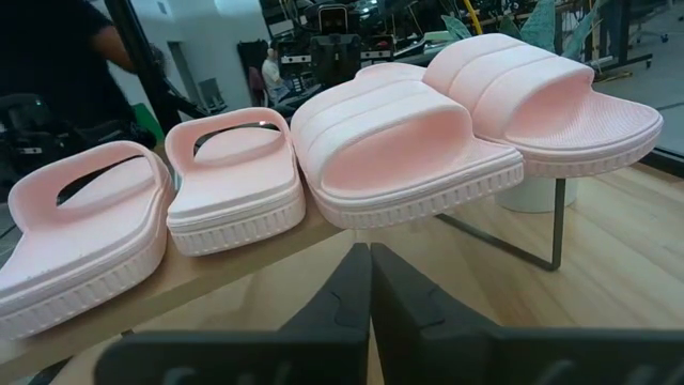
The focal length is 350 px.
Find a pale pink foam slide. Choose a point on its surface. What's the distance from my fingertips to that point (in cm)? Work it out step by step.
Where the fingertips would meet: pixel (373, 255), depth ≈ 10.9 cm
Pale pink foam slide: pixel (238, 203), depth ≈ 17.1 cm
Forward = object depth − fingertip depth = 17.1 − 10.9 = 6.2 cm
Right of the fingertips ≈ -6.0 cm
Down from the fingertips ≈ -1.5 cm
Distance = √(forward² + right² + down²) = √(6.2² + (-6.0)² + (-1.5)²) = 8.8 cm
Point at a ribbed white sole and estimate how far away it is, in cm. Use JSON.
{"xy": [431, 204], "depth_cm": 16.1}
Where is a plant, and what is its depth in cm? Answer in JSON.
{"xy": [535, 33], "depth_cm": 39.5}
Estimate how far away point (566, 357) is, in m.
0.035
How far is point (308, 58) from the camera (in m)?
0.545
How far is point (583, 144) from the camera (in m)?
0.174
